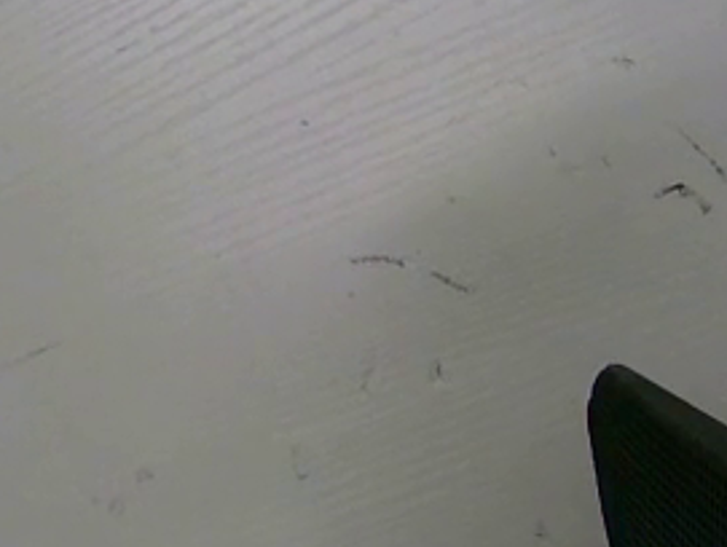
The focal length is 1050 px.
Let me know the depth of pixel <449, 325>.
Roughly 306 millimeters
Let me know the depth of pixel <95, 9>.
Roughly 314 millimeters
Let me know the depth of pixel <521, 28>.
Roughly 292 millimeters
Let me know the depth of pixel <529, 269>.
Roughly 300 millimeters
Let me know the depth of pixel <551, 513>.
Roughly 308 millimeters
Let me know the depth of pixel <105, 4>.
Roughly 313 millimeters
